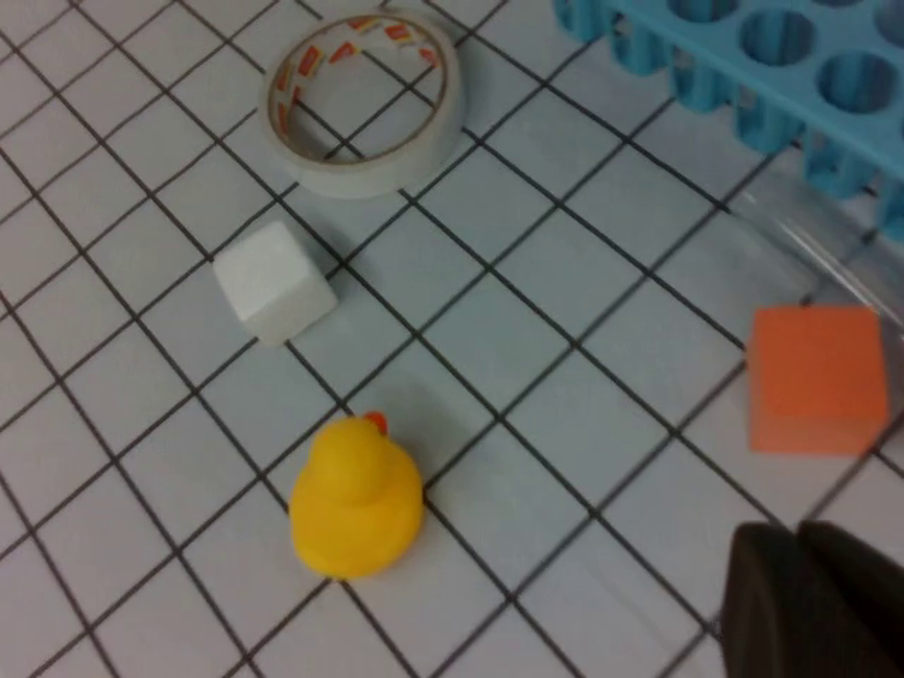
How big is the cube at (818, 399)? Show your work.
Real size ≈ 6.1 cm
Edge pixels: (818, 305), (818, 455)
Size in the image = 455 − 305 = 150 px
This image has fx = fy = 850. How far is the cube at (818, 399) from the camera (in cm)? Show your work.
Depth = focal length × real size / size in the image = 850 × 6.1 / 150 = 34.6 cm
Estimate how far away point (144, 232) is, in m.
0.466
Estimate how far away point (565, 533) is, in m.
0.357
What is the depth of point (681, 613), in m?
0.335
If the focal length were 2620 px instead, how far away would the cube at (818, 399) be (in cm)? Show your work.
Depth = focal length × real size / size in the image = 2620 × 6.1 / 150 = 106.5 cm
